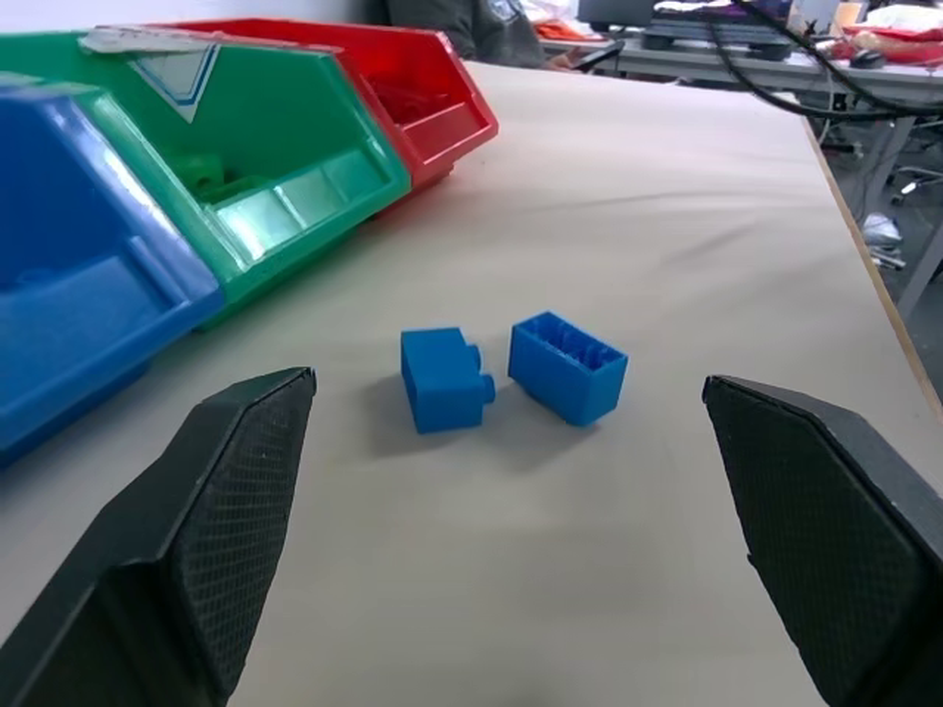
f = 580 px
Where is the glossy green plastic bin near (x=243, y=165) relative to the blue block near (x=570, y=371) in the image, left or right?
[a] right [b] left
Answer:
b
Okay, so there's the blue block near (x=570, y=371). Is the glossy green plastic bin near (x=243, y=165) farther from the camera than that, or closer?
[a] closer [b] farther
Answer:
b
Picture-wise, is the glossy green plastic bin near (x=243, y=165) up or down from the blue block near (x=570, y=371)?
[a] up [b] down
Answer:
a
If the gripper fingers can only open to 1cm, is the blue block near (x=570, y=371) narrow enough to fit between them?
[a] Yes [b] No
Answer:
b
